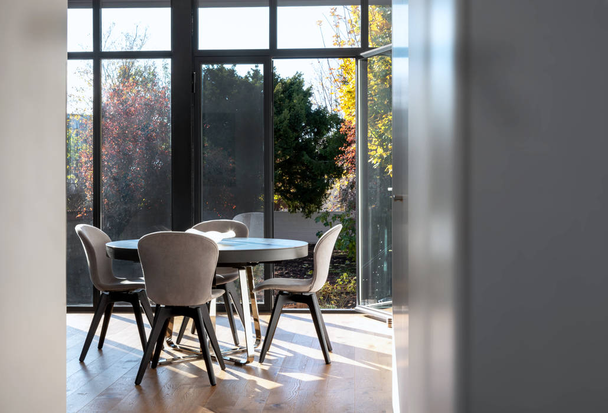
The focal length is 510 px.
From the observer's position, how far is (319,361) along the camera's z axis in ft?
11.3

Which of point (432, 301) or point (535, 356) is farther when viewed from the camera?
point (432, 301)

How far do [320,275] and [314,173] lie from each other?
287 centimetres

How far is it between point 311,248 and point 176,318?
246 cm

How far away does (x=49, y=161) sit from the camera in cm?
129

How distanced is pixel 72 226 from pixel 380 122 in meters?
3.34

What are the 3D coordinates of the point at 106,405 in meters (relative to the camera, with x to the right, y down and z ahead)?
(-1.04, 1.04, 2.65)

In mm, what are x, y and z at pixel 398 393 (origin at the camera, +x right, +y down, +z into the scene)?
(384, 765, 2064)

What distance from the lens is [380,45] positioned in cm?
489

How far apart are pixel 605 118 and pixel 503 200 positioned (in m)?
0.11

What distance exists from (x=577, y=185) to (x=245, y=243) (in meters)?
3.32

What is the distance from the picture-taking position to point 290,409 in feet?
8.45

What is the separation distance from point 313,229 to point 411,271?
17.0 ft

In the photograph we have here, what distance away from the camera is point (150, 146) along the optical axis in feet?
17.3

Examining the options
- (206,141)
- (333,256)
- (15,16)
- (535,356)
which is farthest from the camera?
(333,256)

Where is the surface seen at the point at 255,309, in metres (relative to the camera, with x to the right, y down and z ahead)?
(-0.36, 0.77, 3.78)

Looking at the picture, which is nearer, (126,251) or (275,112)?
(126,251)

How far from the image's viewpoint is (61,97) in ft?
4.46

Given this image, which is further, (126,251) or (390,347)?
(390,347)

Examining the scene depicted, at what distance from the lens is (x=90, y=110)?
5.31 meters

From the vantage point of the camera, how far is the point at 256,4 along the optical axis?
5133 millimetres

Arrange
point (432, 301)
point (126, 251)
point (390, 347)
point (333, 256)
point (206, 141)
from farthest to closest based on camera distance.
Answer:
point (333, 256)
point (206, 141)
point (390, 347)
point (126, 251)
point (432, 301)

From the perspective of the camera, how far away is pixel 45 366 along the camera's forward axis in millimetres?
1259
